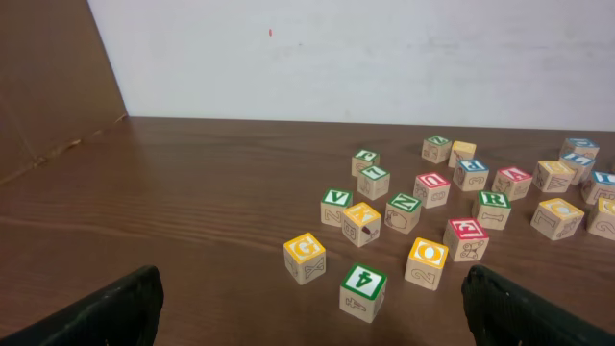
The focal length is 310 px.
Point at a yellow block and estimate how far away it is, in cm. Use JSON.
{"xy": [304, 248], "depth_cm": 29.0}
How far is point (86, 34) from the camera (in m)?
0.592
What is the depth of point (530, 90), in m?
0.531
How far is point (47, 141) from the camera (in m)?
0.534
